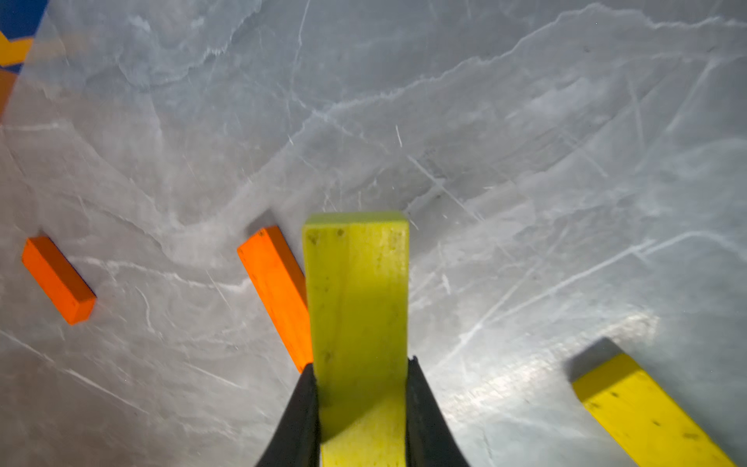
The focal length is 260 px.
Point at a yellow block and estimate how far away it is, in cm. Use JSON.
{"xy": [356, 245], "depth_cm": 7.2}
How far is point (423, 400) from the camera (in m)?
0.074
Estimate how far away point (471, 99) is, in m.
0.137
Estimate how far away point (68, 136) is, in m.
0.242
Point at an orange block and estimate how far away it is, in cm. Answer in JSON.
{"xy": [66, 289], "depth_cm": 24.5}
